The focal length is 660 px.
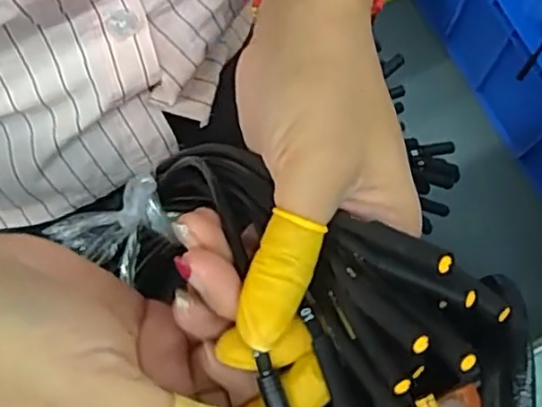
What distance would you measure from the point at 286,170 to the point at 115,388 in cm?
9.1

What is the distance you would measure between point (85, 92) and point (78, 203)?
7.6cm

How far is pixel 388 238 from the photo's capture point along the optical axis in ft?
0.706

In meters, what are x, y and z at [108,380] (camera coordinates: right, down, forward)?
(-0.052, 0.057, 0.210)

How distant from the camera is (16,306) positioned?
21.8 cm

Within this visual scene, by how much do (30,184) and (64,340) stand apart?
15.3cm

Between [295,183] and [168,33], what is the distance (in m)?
0.136

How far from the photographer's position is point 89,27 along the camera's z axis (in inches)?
12.01

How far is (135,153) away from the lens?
36.4 centimetres

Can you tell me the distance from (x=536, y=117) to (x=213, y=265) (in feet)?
2.389

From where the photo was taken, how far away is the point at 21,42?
29.5 centimetres

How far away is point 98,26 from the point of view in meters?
0.307

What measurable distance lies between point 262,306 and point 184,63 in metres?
0.153

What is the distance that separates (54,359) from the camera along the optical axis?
0.682 ft

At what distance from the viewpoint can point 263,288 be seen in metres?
0.226

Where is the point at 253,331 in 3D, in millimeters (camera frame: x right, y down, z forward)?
(-6, 43, 223)

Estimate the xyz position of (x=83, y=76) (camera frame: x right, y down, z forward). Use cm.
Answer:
(-8.7, -5.9, 31.4)

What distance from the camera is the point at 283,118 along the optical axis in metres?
0.229

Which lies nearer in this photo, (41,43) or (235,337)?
(235,337)
